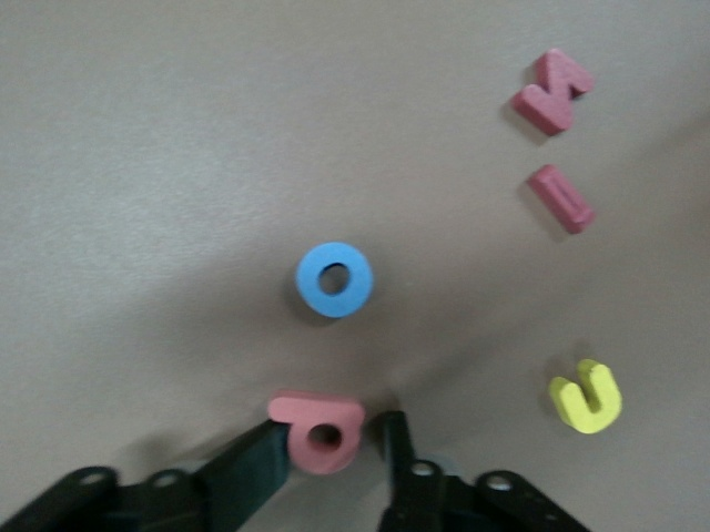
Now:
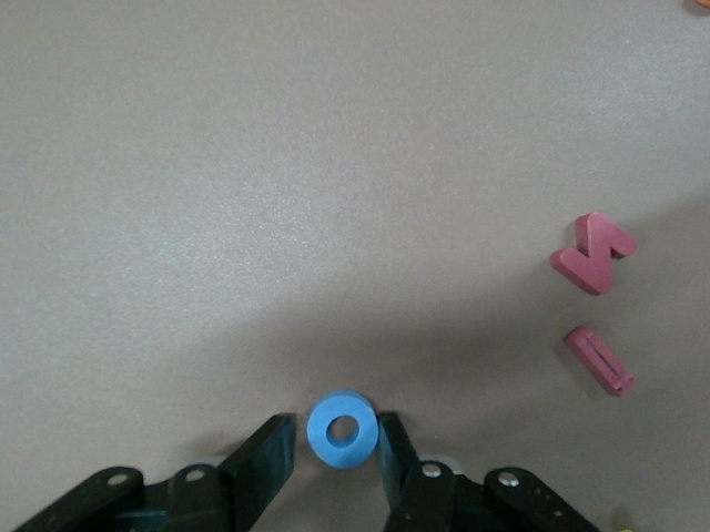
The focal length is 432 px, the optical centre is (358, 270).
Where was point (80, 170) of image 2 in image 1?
out of view
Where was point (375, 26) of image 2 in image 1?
out of view
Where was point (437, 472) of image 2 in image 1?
on the gripper
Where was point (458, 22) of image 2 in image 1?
out of view
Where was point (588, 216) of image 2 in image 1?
[546, 54]
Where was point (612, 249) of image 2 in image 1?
[571, 86]
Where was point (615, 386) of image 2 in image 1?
[576, 220]
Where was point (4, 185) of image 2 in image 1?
out of view
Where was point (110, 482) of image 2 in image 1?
on the gripper
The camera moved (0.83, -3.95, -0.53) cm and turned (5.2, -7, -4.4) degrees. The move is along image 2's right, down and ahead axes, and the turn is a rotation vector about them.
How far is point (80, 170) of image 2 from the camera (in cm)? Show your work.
Same point in image 1: out of view, so can't triangulate
Depth: about 15.4 cm
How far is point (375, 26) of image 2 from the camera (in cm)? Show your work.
Same point in image 1: out of view, so can't triangulate
Depth: about 16.1 cm
